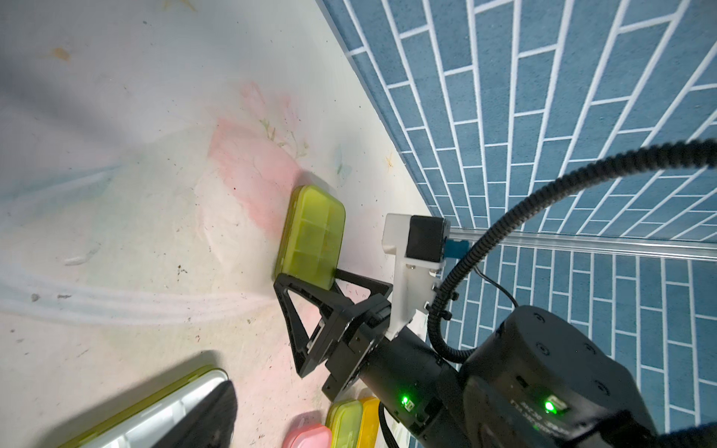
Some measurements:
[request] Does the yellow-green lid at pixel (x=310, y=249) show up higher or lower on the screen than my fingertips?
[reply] higher
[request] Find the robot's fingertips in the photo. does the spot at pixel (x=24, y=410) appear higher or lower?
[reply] lower
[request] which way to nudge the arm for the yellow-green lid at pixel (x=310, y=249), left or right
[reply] left
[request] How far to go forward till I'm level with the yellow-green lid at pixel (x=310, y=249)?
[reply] 16.0 centimeters
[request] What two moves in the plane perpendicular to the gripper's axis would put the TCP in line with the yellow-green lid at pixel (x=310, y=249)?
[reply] left: 4.1 centimeters / down: 3.5 centimeters
